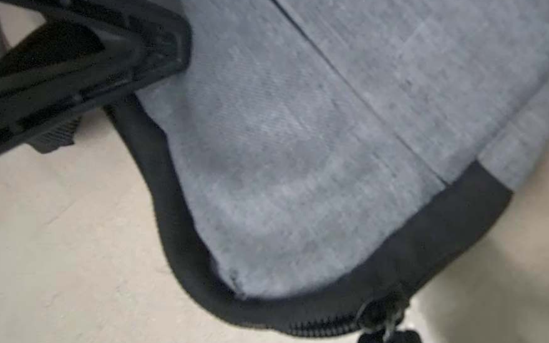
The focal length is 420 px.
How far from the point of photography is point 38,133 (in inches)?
5.38

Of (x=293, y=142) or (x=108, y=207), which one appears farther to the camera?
(x=108, y=207)

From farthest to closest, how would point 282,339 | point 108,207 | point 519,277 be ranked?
point 108,207, point 282,339, point 519,277

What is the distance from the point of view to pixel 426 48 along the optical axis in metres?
0.085

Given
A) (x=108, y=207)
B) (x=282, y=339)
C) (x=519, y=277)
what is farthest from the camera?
(x=108, y=207)

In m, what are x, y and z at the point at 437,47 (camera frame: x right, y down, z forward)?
(0.035, -0.025, 0.084)

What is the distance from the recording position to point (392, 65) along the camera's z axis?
0.294 ft

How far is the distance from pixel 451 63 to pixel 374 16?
0.020m

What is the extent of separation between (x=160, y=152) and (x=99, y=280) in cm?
6.1

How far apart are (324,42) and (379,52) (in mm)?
15

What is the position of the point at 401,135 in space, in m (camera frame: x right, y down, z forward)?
(0.030, -0.008, 0.095)

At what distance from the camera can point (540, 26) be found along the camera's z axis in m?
0.077

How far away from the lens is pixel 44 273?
0.694 feet

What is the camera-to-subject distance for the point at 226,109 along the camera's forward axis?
0.132 meters

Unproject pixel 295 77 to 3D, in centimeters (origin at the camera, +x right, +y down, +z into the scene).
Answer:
(0.6, -2.3, 10.8)

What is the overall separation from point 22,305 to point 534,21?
22.6cm

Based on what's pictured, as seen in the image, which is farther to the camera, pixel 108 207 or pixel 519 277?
pixel 108 207

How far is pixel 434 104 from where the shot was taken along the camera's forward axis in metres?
0.089

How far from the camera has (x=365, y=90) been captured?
0.311 feet

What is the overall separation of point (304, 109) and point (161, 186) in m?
0.071

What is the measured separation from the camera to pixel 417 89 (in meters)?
0.089
